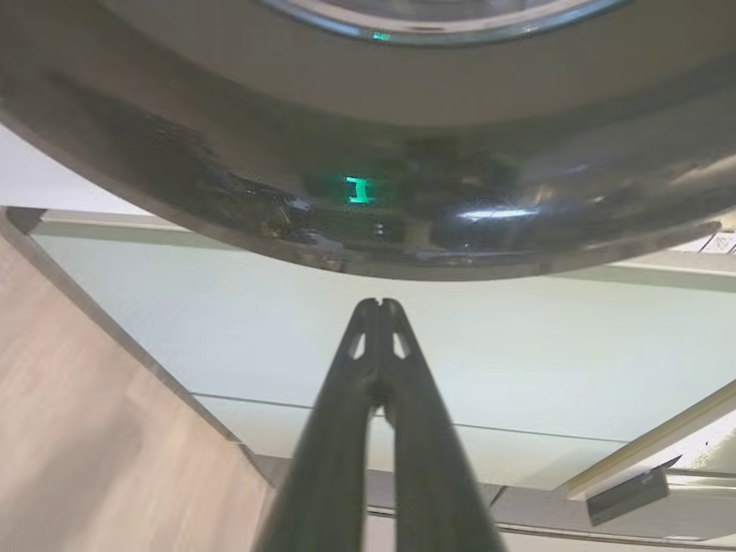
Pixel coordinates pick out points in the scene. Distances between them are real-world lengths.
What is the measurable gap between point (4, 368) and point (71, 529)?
1.060 ft

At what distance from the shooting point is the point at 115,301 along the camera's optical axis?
0.484 m

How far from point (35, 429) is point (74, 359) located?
103 millimetres

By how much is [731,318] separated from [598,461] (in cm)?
48.1

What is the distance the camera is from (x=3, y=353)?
18.49 inches

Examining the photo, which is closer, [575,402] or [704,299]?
[704,299]

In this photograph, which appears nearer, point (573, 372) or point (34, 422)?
point (573, 372)

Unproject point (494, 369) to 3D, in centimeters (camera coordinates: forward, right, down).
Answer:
(42.6, 14.6, 10.8)

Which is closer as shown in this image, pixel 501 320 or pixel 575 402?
pixel 501 320

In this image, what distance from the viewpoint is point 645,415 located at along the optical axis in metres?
0.468

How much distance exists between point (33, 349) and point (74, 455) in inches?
8.12

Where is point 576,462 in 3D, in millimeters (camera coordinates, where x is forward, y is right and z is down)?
(668, 384, 345)

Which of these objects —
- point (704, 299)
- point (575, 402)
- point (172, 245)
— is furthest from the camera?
point (575, 402)

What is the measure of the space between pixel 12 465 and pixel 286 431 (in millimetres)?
447

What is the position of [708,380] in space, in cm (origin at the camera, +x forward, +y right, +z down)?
(37.5, 36.6, 11.4)

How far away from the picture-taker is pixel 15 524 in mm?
509

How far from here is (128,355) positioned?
69.9 centimetres

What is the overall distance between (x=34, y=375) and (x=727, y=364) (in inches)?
32.59

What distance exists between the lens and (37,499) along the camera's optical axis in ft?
1.773

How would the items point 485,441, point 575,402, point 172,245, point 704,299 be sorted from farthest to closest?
point 485,441, point 575,402, point 172,245, point 704,299

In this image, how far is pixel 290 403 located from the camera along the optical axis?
0.672 meters

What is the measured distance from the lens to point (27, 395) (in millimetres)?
510

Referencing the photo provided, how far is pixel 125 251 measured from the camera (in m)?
0.384
